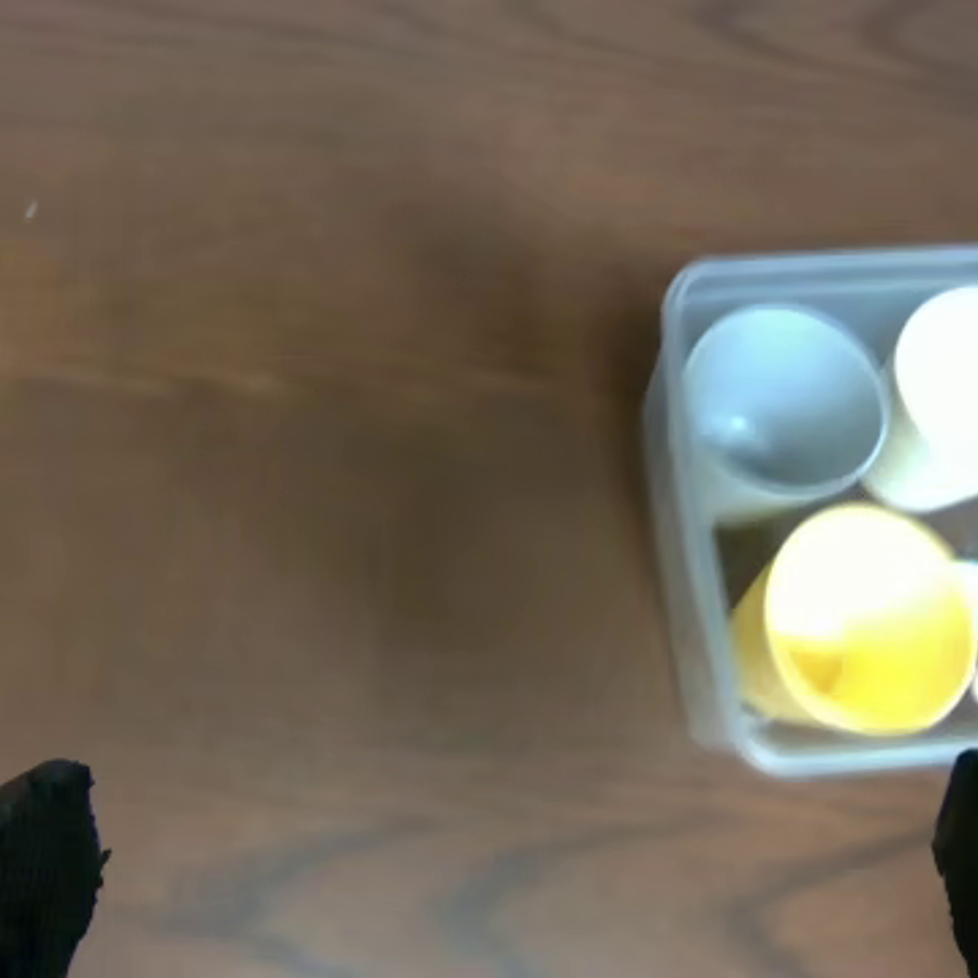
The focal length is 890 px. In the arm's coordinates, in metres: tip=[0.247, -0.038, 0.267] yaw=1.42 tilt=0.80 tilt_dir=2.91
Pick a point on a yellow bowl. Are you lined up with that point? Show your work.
Yellow bowl: pixel (854, 626)
Spot straight below the gripper: (438, 802)
Gap right in the image: about 0.155 m
Gap up in the image: about 0.064 m
Image right, in the arm's axes = (cos(yaw), sin(yaw)) = (cos(1.42), sin(1.42)) = (0.150, 0.989)
Image up, in the arm's axes = (-sin(yaw), cos(yaw)) = (-0.989, 0.150)
Move = gap right * image right + gap up * image up = 0.155 * (0.150, 0.989) + 0.064 * (-0.989, 0.150) = (-0.040, 0.163) m
New position = tip + move = (0.247, -0.038) + (-0.040, 0.163) = (0.207, 0.125) m
Distance to move = sqrt((-0.040)^2 + 0.163^2) = 0.168 m
Lined up (within 0.02 m)? 0.168 >= 0.02, so no
